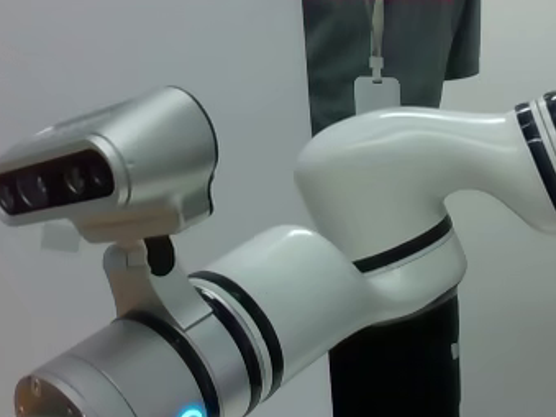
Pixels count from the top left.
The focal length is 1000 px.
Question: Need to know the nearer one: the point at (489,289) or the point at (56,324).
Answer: the point at (56,324)

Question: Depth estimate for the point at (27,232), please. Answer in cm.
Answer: approx. 76.8 centimetres

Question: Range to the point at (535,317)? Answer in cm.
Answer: approx. 251.8 centimetres

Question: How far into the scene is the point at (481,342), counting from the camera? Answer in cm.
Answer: approx. 252.9 centimetres

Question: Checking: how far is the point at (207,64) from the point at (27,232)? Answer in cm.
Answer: approx. 19.1 centimetres

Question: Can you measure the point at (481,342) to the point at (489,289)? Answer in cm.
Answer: approx. 13.5 centimetres

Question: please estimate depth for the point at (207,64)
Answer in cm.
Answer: approx. 76.1 centimetres

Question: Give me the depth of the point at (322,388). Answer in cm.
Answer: approx. 77.4 centimetres

